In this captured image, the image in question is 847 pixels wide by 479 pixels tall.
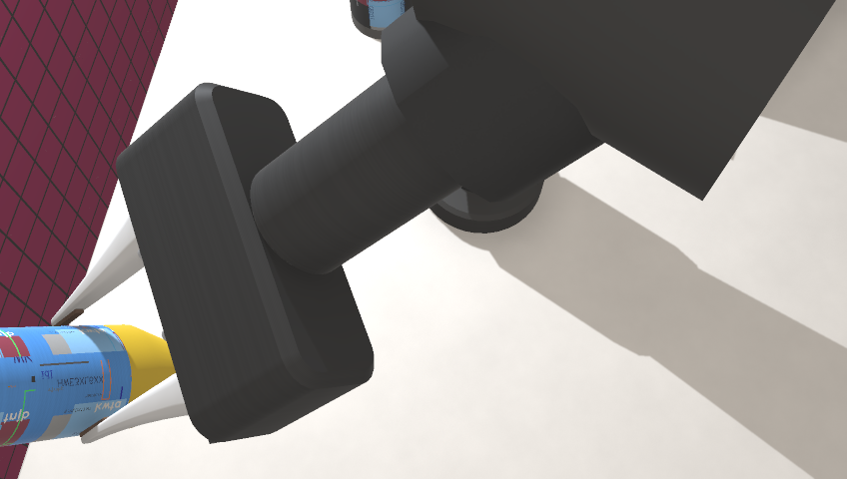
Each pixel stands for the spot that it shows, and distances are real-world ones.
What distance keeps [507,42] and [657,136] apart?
0.153 ft

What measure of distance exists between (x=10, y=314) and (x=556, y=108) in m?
1.05

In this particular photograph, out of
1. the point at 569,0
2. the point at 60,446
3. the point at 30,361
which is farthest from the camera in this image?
the point at 60,446

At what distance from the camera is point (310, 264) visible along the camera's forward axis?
0.31 meters

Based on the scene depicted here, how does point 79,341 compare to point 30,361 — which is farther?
point 79,341

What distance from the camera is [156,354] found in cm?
41.2

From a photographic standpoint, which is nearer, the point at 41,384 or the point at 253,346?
the point at 253,346

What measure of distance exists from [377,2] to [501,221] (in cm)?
24.6

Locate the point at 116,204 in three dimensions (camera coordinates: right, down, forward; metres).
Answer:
(-0.286, -0.033, 0.848)

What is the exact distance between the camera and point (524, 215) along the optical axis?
0.83 meters

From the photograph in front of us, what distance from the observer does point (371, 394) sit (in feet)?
2.55

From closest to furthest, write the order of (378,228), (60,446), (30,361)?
(378,228), (30,361), (60,446)

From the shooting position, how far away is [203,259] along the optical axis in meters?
0.32

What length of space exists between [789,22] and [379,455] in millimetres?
609

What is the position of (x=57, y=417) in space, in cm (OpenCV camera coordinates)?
(-14.9, 7.3, 37.1)

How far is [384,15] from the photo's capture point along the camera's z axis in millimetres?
889

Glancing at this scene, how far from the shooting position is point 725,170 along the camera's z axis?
2.845ft

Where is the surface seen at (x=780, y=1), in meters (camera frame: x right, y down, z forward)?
(0.081, -0.054, 0.207)

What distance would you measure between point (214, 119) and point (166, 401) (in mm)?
111

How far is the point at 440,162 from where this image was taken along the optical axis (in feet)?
0.87

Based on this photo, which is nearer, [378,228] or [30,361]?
[378,228]

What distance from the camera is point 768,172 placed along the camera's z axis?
0.87 metres

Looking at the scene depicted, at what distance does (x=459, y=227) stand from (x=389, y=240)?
0.217 ft
